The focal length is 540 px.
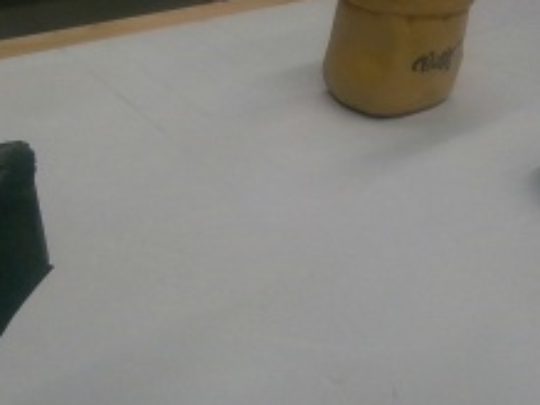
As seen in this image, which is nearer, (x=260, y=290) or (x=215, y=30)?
(x=260, y=290)

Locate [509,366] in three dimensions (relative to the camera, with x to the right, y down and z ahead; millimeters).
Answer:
(106, 72, 234)

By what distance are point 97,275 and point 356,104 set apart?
9.51 inches

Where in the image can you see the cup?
[400, 35]

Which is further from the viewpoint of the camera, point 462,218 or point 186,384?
point 462,218

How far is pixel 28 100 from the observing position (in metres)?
0.439

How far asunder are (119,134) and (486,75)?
33.7cm

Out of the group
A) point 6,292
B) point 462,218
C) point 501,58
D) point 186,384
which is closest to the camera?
point 6,292

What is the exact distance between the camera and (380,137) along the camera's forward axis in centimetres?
39.9

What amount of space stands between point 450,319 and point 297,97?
253 mm

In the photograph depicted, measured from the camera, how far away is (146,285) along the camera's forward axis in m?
0.274

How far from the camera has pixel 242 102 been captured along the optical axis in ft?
1.451

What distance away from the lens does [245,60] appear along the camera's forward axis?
0.514 m

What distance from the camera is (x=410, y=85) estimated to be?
1.329ft

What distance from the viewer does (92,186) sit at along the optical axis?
13.42 inches

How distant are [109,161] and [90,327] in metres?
0.143

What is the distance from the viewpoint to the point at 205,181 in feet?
1.142

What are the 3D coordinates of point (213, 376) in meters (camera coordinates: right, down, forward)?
(-0.024, 0.075, 0.231)
